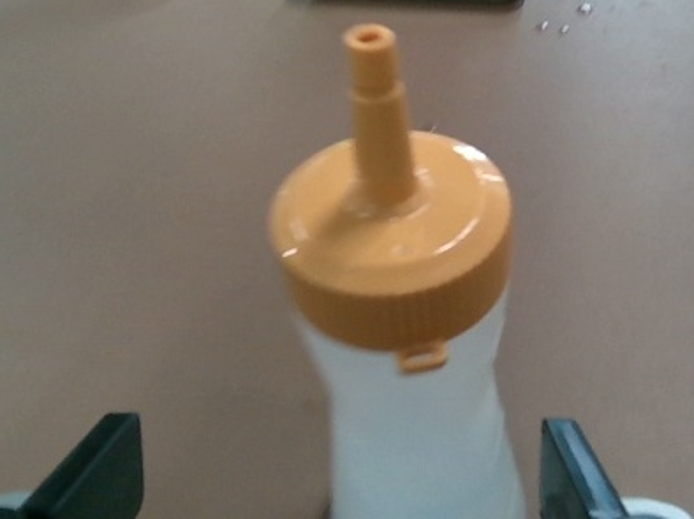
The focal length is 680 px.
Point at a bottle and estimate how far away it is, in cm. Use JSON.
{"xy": [393, 220], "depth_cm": 14.1}
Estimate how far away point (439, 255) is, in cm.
13.5
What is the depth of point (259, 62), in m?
0.514
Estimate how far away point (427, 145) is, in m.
0.157
